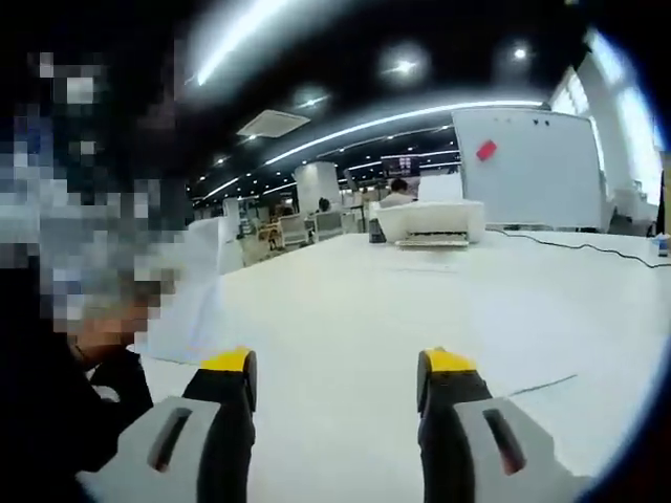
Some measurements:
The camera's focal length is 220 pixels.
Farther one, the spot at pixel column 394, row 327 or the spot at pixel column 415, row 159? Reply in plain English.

The spot at pixel column 415, row 159 is further.

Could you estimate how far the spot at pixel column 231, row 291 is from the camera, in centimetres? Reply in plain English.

Approximately 57 centimeters.

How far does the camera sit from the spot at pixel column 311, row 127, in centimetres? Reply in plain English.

Roughly 378 centimeters from the viewpoint.

